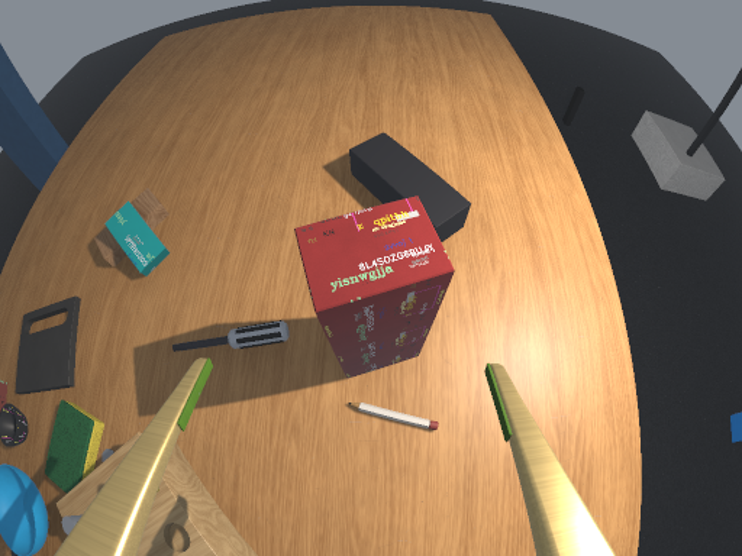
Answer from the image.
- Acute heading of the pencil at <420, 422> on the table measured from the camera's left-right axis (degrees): 16°
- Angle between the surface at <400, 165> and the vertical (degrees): 90°
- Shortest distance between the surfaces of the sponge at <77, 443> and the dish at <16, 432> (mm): 79 mm
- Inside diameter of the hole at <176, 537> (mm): 27 mm
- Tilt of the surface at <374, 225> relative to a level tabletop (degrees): 0°
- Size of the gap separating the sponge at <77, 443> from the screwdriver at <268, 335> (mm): 136 mm
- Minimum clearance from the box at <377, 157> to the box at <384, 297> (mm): 79 mm
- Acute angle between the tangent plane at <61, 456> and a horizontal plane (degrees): 0°
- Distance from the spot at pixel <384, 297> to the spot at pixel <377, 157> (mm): 266 mm
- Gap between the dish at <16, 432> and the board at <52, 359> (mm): 22 mm
